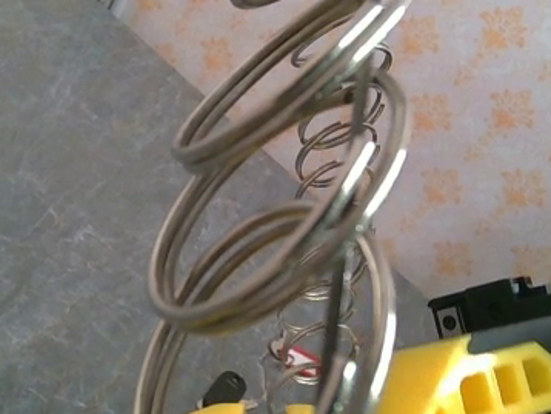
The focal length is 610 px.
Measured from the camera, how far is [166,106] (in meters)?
0.721

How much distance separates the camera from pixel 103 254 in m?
0.472

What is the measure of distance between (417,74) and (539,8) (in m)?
0.149

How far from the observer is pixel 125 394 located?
387 millimetres

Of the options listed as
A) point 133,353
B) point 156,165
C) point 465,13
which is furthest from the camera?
point 465,13

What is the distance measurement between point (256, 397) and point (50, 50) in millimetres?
449

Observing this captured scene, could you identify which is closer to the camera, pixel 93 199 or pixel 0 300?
pixel 0 300

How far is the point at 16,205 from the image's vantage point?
457mm

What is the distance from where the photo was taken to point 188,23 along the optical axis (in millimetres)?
865

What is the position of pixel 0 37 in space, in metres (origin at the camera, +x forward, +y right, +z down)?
(0.624, -0.289, -0.178)

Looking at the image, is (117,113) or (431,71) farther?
(431,71)

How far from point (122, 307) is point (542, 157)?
1.690 ft

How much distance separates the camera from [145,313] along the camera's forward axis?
0.451m

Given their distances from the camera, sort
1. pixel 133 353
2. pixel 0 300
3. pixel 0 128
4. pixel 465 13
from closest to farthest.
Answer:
pixel 0 300
pixel 133 353
pixel 0 128
pixel 465 13

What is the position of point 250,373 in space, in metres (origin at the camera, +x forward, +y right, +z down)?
(0.469, -0.020, 0.129)

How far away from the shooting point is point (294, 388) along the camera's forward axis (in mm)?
484

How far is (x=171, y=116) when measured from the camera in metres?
0.712

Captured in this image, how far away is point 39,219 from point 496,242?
53.9cm

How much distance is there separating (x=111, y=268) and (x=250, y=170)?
288 mm

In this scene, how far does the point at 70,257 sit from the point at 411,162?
1.538ft

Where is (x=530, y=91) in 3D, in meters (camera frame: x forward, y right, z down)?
(0.697, 0.290, -0.132)

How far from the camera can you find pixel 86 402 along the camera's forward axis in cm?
36.8

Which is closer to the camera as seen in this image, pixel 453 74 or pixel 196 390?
pixel 196 390
